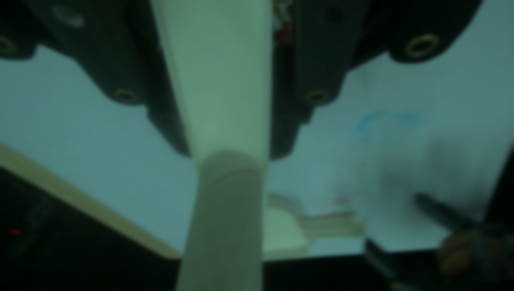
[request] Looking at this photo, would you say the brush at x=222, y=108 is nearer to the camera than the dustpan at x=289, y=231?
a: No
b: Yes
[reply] b
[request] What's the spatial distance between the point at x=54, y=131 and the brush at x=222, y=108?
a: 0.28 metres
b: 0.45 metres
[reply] a
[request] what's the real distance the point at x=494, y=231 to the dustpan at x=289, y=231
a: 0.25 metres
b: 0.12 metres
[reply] a
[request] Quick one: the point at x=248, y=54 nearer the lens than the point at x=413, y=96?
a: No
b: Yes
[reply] b
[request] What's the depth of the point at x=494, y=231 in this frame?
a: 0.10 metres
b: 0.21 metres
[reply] b
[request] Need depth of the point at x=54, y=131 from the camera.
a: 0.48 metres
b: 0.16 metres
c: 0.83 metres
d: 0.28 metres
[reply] d
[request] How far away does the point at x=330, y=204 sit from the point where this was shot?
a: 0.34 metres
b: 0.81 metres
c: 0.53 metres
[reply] a
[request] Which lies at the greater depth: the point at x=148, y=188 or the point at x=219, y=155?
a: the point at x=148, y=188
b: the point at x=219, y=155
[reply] a
